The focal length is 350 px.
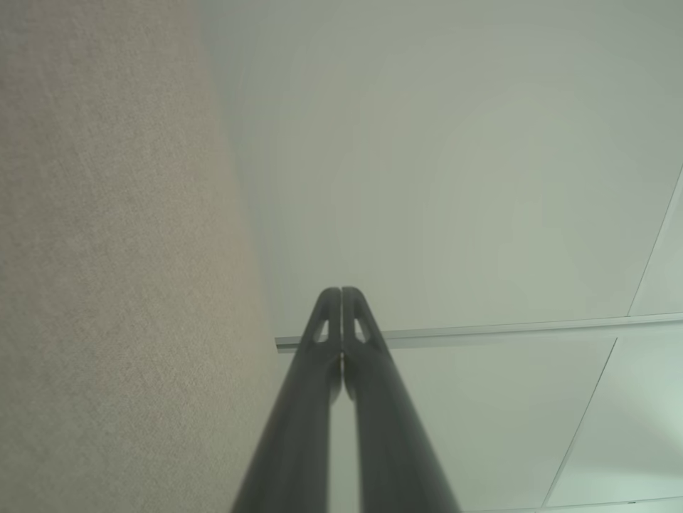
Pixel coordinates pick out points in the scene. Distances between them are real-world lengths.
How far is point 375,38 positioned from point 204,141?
40.6 centimetres

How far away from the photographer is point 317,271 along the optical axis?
0.852 m

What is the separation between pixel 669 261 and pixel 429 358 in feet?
2.049

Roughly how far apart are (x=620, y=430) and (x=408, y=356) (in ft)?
2.376

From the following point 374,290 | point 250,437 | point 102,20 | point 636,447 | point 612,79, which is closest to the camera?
point 102,20

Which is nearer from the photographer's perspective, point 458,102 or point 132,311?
point 132,311

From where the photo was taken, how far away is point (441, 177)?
2.343ft

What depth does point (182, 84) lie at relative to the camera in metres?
0.306

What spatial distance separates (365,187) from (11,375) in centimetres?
63.8

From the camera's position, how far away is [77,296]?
0.569ft

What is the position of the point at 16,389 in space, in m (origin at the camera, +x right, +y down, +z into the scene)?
(-0.136, 0.055, 0.139)

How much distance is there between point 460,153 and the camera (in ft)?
2.295

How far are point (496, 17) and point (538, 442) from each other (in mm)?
1166

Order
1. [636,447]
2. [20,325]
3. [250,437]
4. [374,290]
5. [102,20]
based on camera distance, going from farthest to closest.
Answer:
[636,447], [374,290], [250,437], [102,20], [20,325]

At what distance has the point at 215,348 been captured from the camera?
315mm

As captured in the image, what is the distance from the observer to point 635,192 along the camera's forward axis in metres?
0.713

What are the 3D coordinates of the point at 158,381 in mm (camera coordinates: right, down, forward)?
(-122, 84, 229)

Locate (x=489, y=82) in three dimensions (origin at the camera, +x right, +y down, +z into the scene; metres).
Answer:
(0.265, -0.311, 0.627)

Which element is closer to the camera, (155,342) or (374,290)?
(155,342)

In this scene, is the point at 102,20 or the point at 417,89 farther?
the point at 417,89

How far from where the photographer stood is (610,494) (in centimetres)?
116.2

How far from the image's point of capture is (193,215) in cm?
30.0

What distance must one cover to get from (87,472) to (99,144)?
0.572 ft
